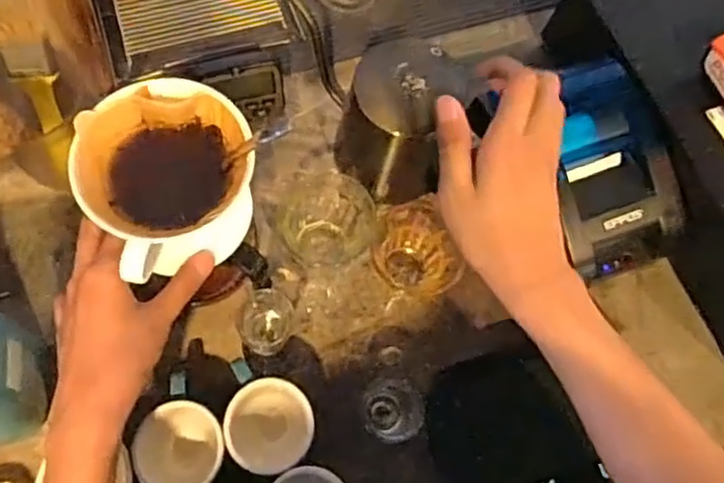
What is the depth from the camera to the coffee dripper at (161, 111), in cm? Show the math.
Edge pixels: (163, 77), (163, 278)
Actual span parallel to the image plane ≈ 13.9 cm
Span in the image = 278 - 77 = 201 px
Focal length ≈ 650 px
Depth = focal length * actual span / span in the image = 650 * 13.9 / 201 = 45.0 cm
